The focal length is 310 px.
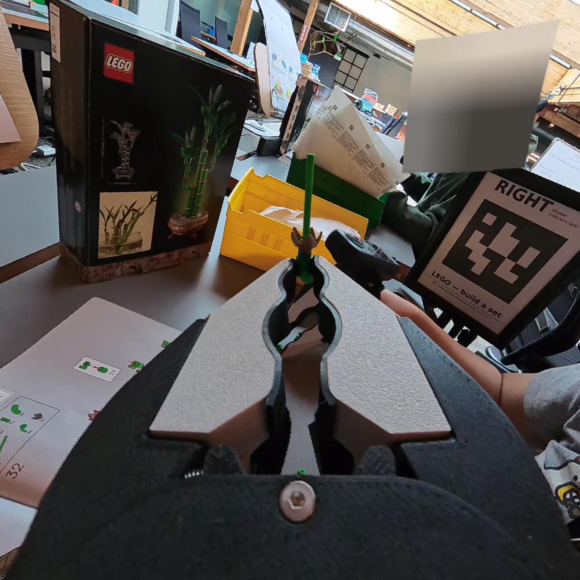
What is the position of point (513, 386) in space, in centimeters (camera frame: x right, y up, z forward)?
(32.8, -14.1, 42.9)

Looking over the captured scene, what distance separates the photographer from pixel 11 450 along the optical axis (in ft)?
0.759

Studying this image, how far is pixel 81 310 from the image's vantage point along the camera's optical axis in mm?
353

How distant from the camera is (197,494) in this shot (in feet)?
0.172

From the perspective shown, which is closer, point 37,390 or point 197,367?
point 197,367

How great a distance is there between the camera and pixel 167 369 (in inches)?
3.19

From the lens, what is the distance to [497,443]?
6.0cm

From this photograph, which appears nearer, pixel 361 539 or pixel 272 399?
pixel 361 539

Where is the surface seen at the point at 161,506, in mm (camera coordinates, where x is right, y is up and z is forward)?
(-20, -35, 51)

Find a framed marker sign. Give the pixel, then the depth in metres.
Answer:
(503, 254), 0.566 metres

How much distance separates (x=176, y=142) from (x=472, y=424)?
15.23 inches

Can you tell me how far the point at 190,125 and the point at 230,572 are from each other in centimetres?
39.7

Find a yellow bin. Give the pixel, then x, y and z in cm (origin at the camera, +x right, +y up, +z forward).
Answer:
(258, 223), at (-4.8, 10.5, 48.7)

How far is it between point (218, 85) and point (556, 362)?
1661mm

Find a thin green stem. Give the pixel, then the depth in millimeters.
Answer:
(308, 195), 127 millimeters

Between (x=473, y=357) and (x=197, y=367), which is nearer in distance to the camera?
(x=197, y=367)

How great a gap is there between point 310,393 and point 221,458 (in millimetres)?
338

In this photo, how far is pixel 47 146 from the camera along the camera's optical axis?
1.951 metres

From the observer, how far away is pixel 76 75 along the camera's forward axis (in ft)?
0.874

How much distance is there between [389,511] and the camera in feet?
0.158

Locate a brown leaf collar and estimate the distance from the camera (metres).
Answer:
(308, 242), 0.134 metres
